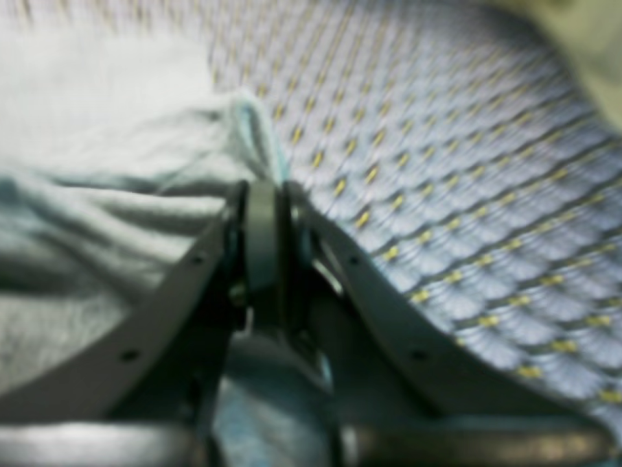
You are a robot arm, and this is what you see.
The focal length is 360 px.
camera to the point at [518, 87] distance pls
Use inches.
14.2

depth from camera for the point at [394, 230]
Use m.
0.214

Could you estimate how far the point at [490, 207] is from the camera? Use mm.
247

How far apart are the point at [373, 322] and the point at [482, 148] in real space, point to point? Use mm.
263

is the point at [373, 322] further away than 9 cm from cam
No.

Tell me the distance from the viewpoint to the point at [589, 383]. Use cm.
18.4

